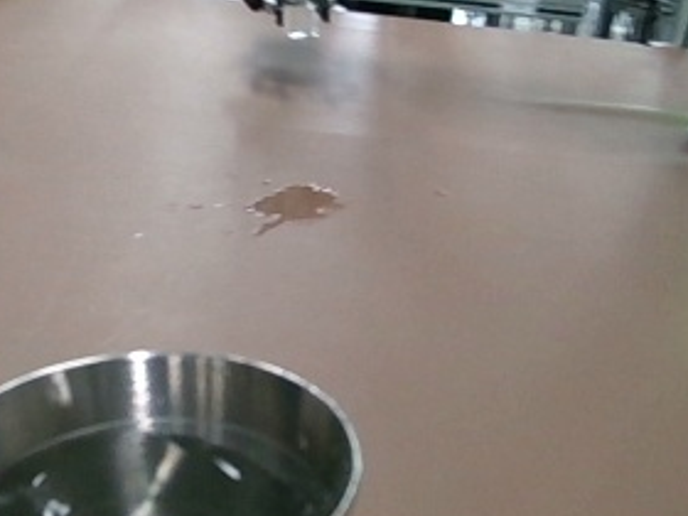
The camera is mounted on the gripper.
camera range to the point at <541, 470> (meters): 0.479
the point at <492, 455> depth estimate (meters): 0.486
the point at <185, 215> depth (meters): 0.715
